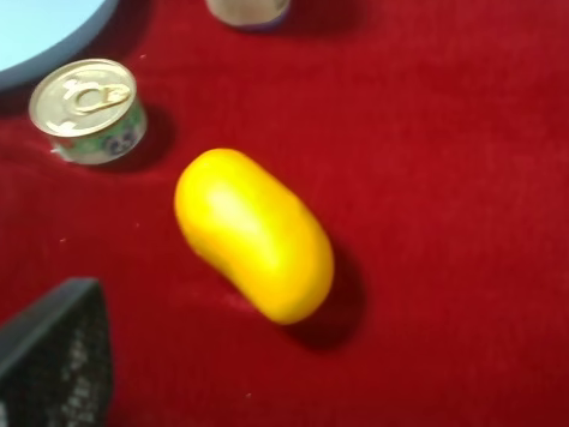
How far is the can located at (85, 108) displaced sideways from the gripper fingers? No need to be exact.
18 cm left.

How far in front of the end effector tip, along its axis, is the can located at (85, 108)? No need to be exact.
Approx. 34 cm.

